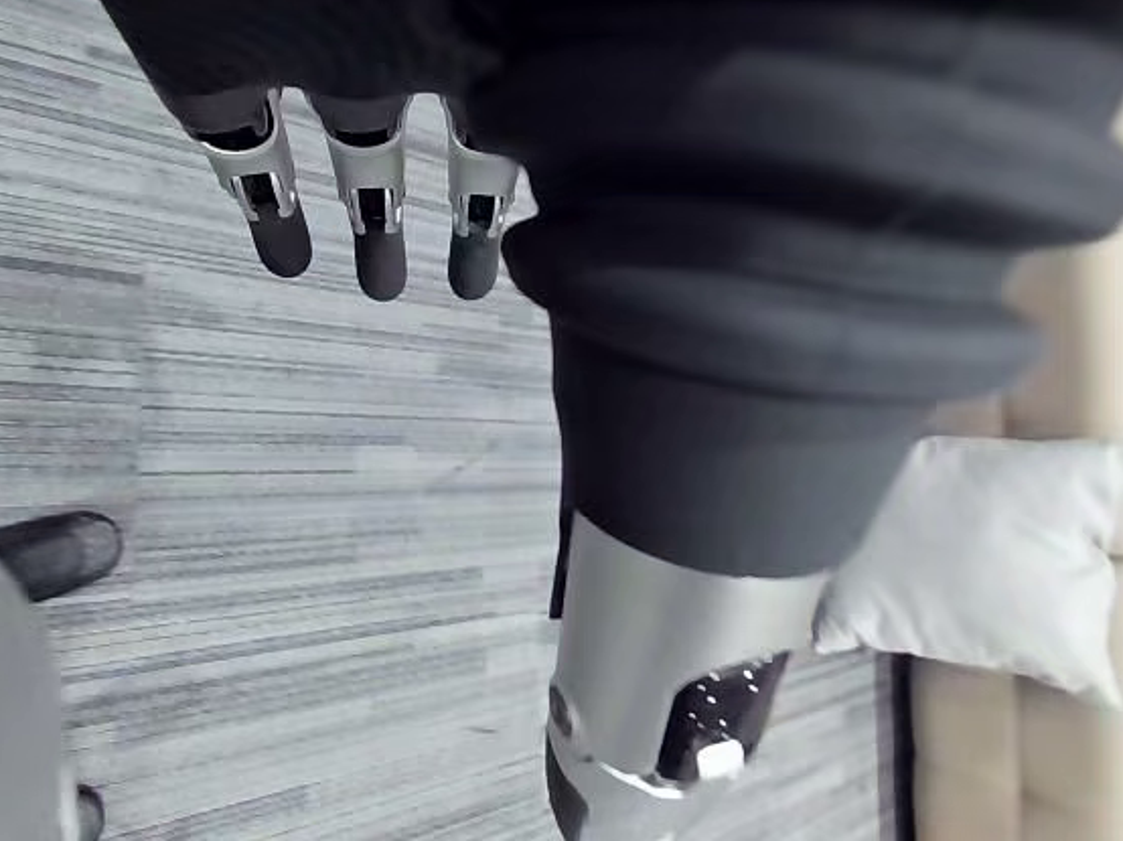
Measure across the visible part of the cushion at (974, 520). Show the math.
True size ≈ 38.3 cm
Endpoints: (968, 665), (978, 440)
Apparent size = √((978 − 968)² + (665 − 440)²) = 225 px
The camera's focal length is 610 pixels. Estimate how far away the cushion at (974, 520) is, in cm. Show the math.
Depth = focal length × true size ÷ apparent size = 610 × 38.3 ÷ 225 = 103.8 cm
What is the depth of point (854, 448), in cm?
6.2
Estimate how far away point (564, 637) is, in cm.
9.2
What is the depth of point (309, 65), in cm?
7.9
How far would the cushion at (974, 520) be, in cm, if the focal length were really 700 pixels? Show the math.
Depth = focal length × true size ÷ apparent size = 700 × 38.3 ÷ 225 = 119.2 cm
